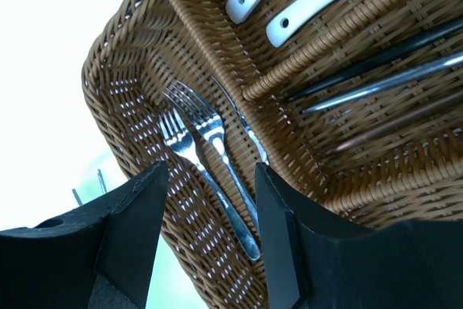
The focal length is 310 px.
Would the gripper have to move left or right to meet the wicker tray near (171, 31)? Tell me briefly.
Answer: Looks like left.
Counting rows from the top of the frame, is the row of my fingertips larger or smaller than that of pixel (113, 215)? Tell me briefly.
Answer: The row number is smaller for the fingertips.
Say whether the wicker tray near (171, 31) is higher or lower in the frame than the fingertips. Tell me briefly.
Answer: The wicker tray near (171, 31) is higher in the frame.
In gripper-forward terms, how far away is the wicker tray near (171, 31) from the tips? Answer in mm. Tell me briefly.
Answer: Approximately 149 mm.
